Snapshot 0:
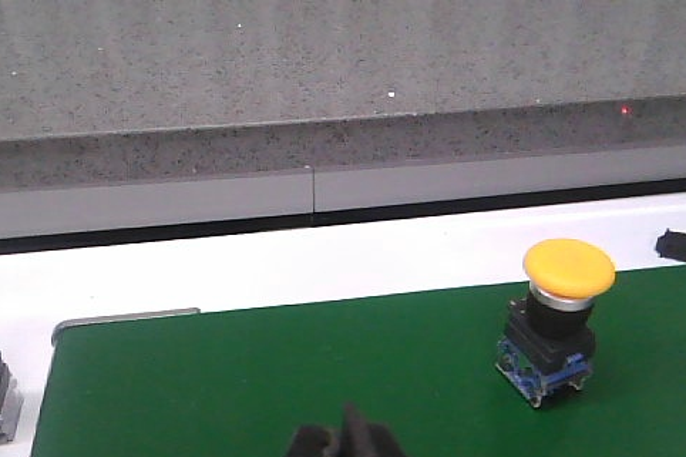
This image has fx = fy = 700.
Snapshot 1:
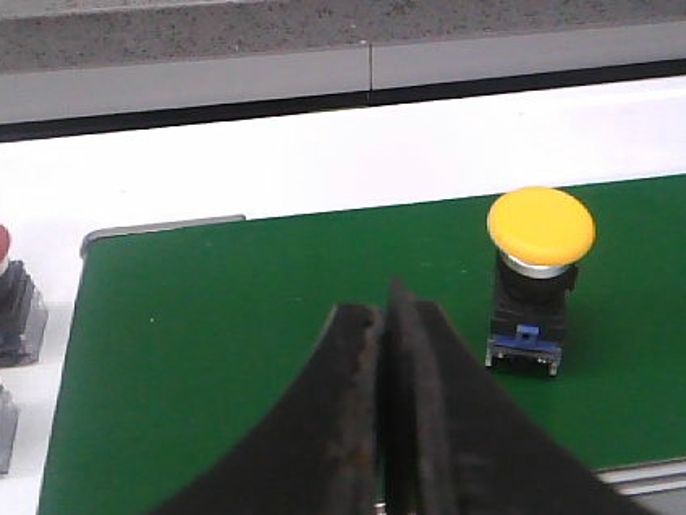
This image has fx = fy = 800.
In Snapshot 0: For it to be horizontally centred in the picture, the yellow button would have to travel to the left.
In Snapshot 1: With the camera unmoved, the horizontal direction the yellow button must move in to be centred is left.
